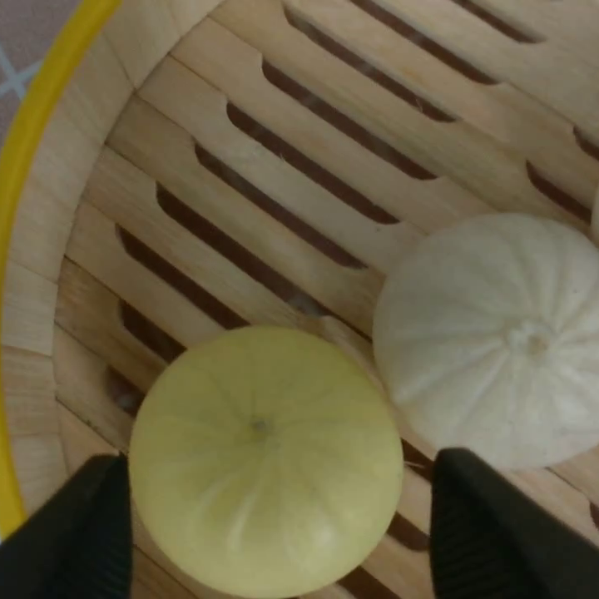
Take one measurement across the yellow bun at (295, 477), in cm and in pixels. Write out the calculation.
Real size ≈ 5.5 cm
Edge pixels: (143, 401), (389, 524)
Apparent size = √((389 − 143)² + (524 − 401)²) = 275 px
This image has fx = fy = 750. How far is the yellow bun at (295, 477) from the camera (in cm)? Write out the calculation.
Distance = focal length × real size ÷ apparent size = 750 × 5.5 ÷ 275 = 15.0 cm
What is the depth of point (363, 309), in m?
0.18
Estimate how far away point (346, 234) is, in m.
0.18
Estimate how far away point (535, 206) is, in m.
0.18
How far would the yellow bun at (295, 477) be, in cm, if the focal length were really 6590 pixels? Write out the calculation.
Distance = focal length × real size ÷ apparent size = 6590 × 5.5 ÷ 275 = 131.8 cm
